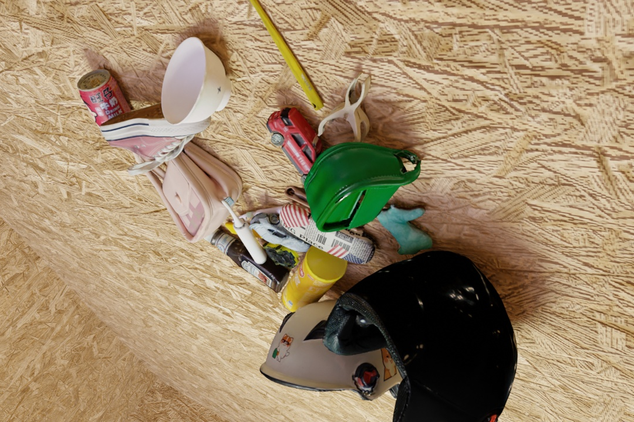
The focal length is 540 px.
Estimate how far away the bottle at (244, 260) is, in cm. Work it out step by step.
Edges: (214, 233), (285, 283)
True span parallel to the image plane ≈ 18.0 cm
Span in the image = √((285 − 214)² + (283 − 233)²) = 87 px
Distance from the camera = focal length × true span / span in the image = 540 × 18.0 / 87 = 111.7 cm
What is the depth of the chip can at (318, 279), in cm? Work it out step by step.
Edges: (332, 255), (289, 311)
True span parallel to the image plane ≈ 12.8 cm
Span in the image = √((332 − 289)² + (311 − 255)²) = 71 px
Distance from the camera = focal length × true span / span in the image = 540 × 12.8 / 71 = 97.4 cm
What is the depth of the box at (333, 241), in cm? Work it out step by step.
Edges: (279, 214), (373, 254)
True span parallel to the image plane ≈ 16.2 cm
Span in the image = √((373 − 279)² + (254 − 214)²) = 102 px
Distance from the camera = focal length × true span / span in the image = 540 × 16.2 / 102 = 85.8 cm
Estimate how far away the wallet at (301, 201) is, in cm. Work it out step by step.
Edges: (289, 186), (352, 228)
True span parallel to the image plane ≈ 11.0 cm
Span in the image = √((352 − 289)² + (228 − 186)²) = 76 px
Distance from the camera = focal length × true span / span in the image = 540 × 11.0 / 76 = 78.2 cm
